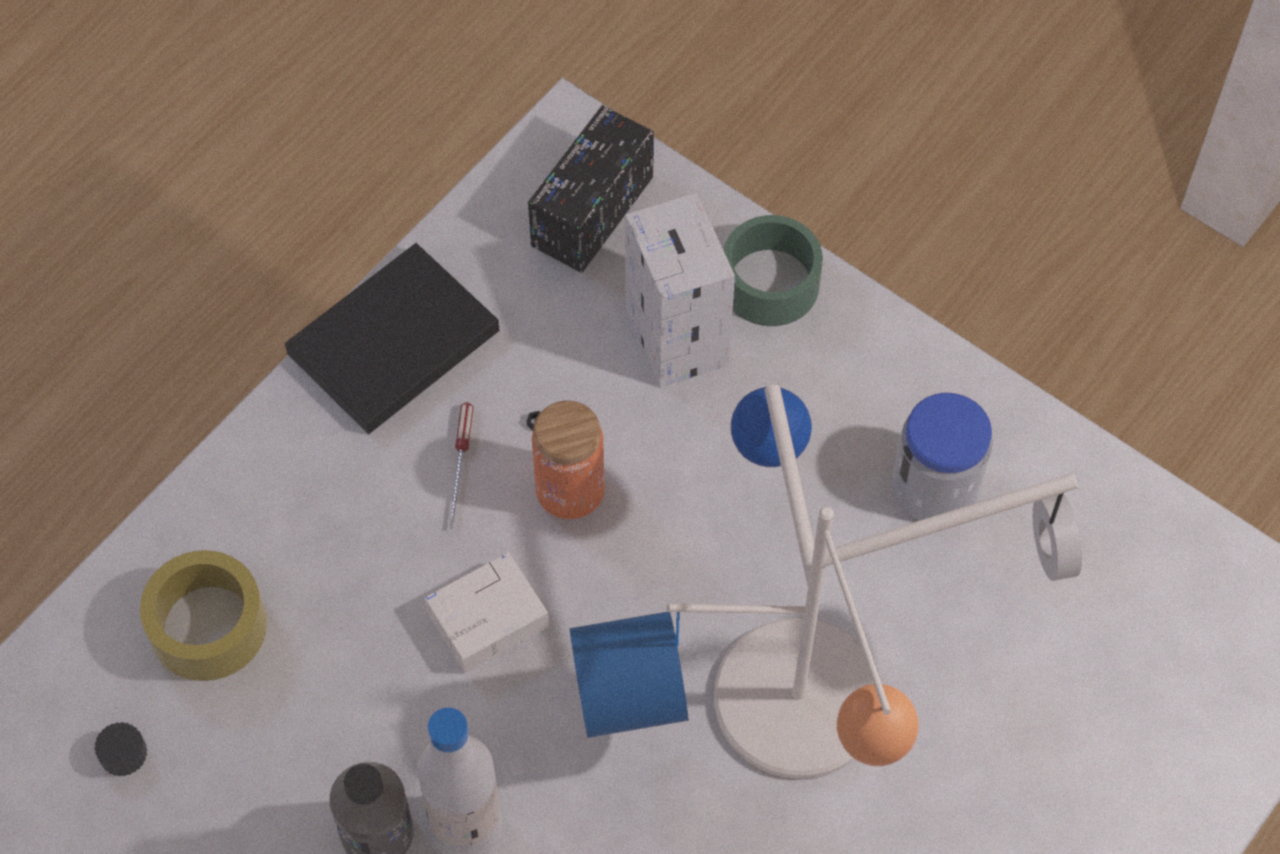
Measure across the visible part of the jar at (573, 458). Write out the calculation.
Physical span ≈ 6.0 cm
Edge pixels: (533, 460), (603, 458)
Span in pixels = sqrt((603 - 533)^2 + (460 - 458)^2) = 70 px
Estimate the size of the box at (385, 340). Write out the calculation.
Physical span ≈ 16.4 cm
Edge pixels: (324, 390), (459, 283)
Span in pixels = sqrt((459 - 324)^2 + (390 - 283)^2) = 172 px
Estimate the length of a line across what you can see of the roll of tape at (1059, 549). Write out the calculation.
Physical span ≈ 6.3 cm
Edge pixels: (1049, 497), (1065, 578)
Span in pixels = sqrt((1065 - 1049)^2 + (578 - 497)^2) = 83 px
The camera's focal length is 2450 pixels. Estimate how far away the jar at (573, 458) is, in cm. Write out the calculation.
Distance from the camera = focal length * physical span / span in pixels = 2450 * 6.0 / 70 = 210.0 cm
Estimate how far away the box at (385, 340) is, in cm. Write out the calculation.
Distance from the camera = focal length * physical span / span in pixels = 2450 * 16.4 / 172 = 233.6 cm
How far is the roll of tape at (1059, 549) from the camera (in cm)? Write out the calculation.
Distance from the camera = focal length * physical span / span in pixels = 2450 * 6.3 / 83 = 186.0 cm
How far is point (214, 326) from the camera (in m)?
3.201
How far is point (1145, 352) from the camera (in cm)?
318.3
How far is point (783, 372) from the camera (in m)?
2.261
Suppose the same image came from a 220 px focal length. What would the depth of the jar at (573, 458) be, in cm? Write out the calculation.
Distance from the camera = focal length * physical span / span in pixels = 220 * 6.0 / 70 = 18.9 cm
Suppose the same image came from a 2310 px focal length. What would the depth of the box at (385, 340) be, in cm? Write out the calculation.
Distance from the camera = focal length * physical span / span in pixels = 2310 * 16.4 / 172 = 220.3 cm
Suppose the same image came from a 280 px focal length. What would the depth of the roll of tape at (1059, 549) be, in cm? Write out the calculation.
Distance from the camera = focal length * physical span / span in pixels = 280 * 6.3 / 83 = 21.3 cm
